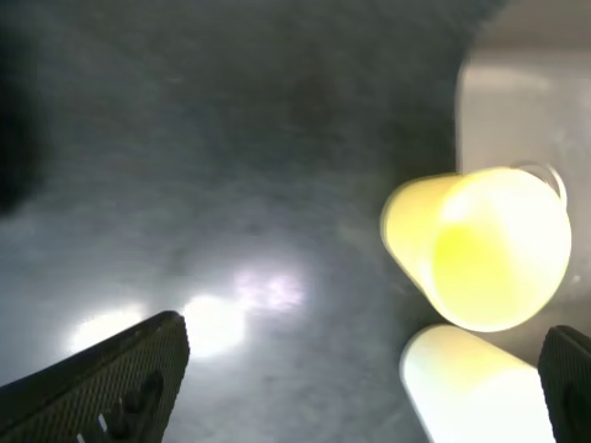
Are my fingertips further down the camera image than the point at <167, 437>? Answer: no
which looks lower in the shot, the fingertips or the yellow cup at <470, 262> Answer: the fingertips
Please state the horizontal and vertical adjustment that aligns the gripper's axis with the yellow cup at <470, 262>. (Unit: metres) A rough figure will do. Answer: 0.06 metres to the right, 0.05 metres down
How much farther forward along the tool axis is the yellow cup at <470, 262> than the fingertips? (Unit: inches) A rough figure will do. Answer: 5 inches
